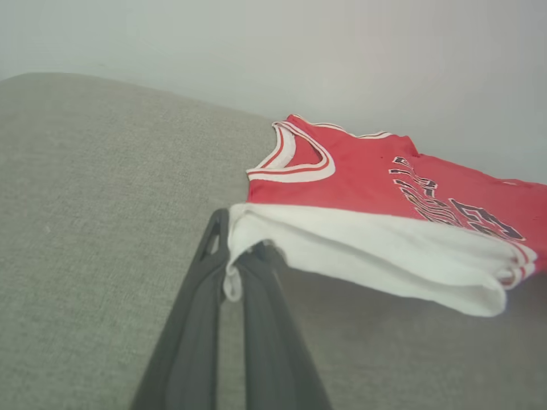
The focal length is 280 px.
Operator: What depth does the camera see the spot at column 192, row 31 at?
a) 195.1 cm
b) 22.9 cm
c) 46.7 cm
d) 95.5 cm
Robot: c
Operator: Depth estimate for the spot at column 149, row 265, please.
a) 8.0 cm
b) 18.4 cm
c) 12.1 cm
Robot: b
Operator: Given 80 cm, is the spot at column 241, row 103 nearer the camera than that?
a) Yes
b) No
Robot: a
